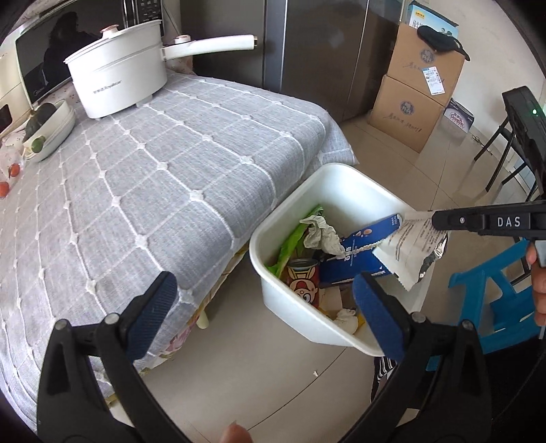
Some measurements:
Q: Work out which of the surface at <355, 339> and the surface at <389, 319> is closer to the camera.
A: The surface at <389, 319>.
Q: depth of the surface at <367, 138>
Answer in cm.
A: It's about 84.2 centimetres away.
Q: Is the surface at <322, 296> less than 20 centimetres out from the lens?
A: no
Q: Find the distance between the surface at <367, 138> and the surface at <389, 319>. Answer in cm.
A: About 97.0 centimetres.
Q: Which is closer: the surface at <388, 263>, the surface at <147, 264>?
A: The surface at <147, 264> is nearer.
Q: How far off is the surface at <268, 316> from whoever took this picture? Answer in cm.
A: Roughly 41.7 centimetres.
